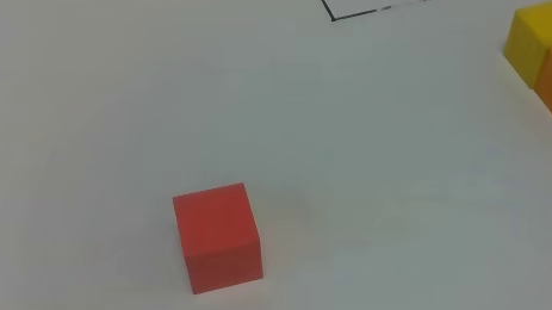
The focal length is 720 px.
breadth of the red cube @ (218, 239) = 0.040 m.
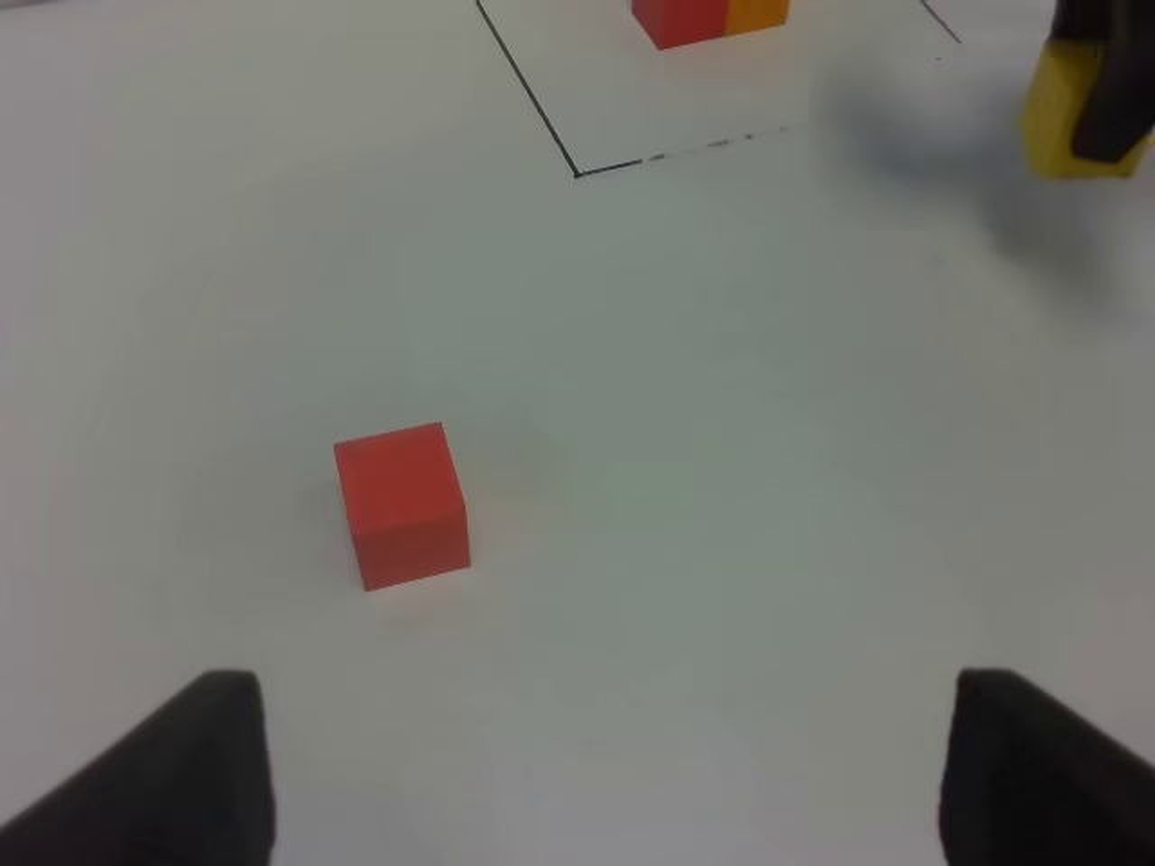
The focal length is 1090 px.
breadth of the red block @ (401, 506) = 0.040 m.
